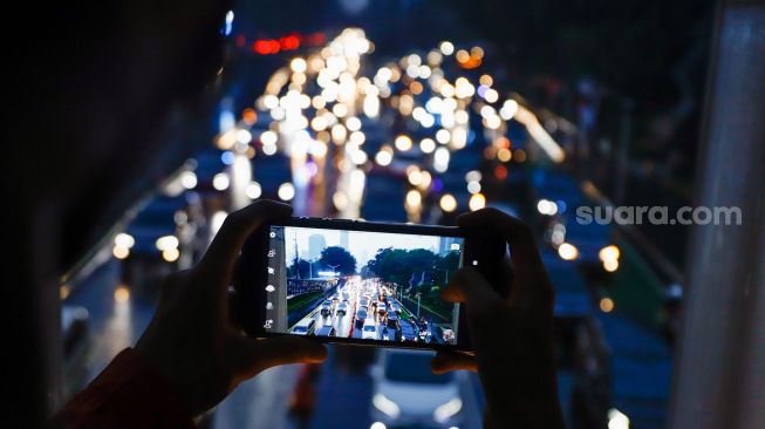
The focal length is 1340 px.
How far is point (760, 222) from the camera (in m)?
1.041
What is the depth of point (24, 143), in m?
0.505
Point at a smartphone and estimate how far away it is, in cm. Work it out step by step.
Location: (352, 284)
Edge pixels: (237, 274), (462, 305)
Size in pixels = sqrt((462 - 237)^2 + (305 - 274)^2) = 227 px
Real size ≈ 14.3 cm
Depth = focal length * real size / size in pixels = 1340 * 14.3 / 227 = 84.4 cm
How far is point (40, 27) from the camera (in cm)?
50.2
